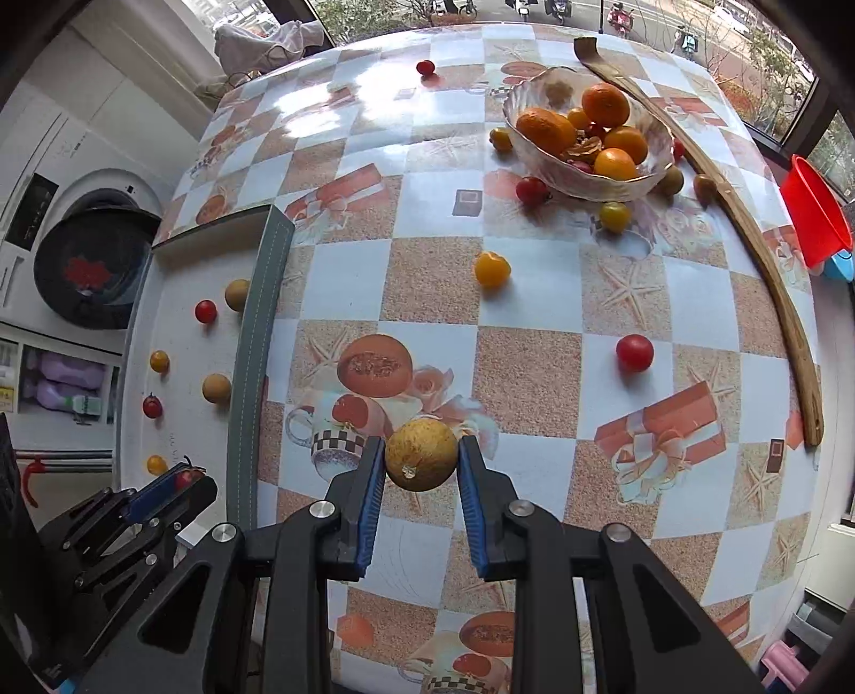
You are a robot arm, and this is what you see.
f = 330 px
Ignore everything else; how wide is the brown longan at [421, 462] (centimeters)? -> 2.4 cm or so.
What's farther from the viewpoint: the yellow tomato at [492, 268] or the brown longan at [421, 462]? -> Farther: the yellow tomato
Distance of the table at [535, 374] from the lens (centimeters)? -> Maybe 18.5 cm.
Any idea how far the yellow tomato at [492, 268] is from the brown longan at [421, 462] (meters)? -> roughly 0.130 m
